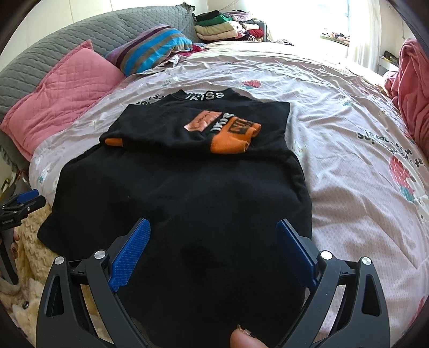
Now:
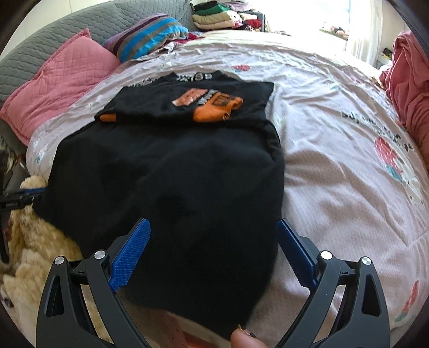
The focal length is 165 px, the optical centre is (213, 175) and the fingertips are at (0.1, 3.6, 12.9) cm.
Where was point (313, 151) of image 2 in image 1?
[338, 186]
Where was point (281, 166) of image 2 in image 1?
[308, 207]
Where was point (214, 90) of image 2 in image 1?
[230, 114]
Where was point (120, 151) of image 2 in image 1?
[129, 186]
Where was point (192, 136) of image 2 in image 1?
[210, 171]
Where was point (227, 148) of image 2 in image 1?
[251, 187]
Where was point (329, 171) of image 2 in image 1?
[352, 207]
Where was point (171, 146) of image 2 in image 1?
[187, 183]
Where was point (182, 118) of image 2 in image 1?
[197, 149]
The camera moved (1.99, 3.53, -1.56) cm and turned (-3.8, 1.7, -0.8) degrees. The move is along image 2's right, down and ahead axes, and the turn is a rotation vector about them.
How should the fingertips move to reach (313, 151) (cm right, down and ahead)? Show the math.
In image 1: (338, 186)
Lens distortion: too large to triangulate
Depth by eye ≈ 17.3 cm
Right of the camera ≈ 12.3 cm
Down from the camera ≈ -3.0 cm
From the fingertips = (right, down, depth) - fingertips = (12.3, -3.0, 17.3) - (0.1, 3.6, 12.9) = (12.2, -6.6, 4.4) cm
Would the fingertips close on that exact spot? no
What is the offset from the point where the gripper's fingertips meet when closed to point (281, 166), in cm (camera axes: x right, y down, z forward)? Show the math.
In image 1: (308, 207)
Lens distortion: too large to triangulate
Depth by eye ≈ 17.0 cm
Right of the camera ≈ 7.5 cm
Down from the camera ≈ -1.1 cm
From the fingertips = (right, down, depth) - fingertips = (7.5, -1.1, 17.0) - (0.1, 3.6, 12.9) = (7.4, -4.7, 4.1) cm
Would the fingertips close on that exact spot? no
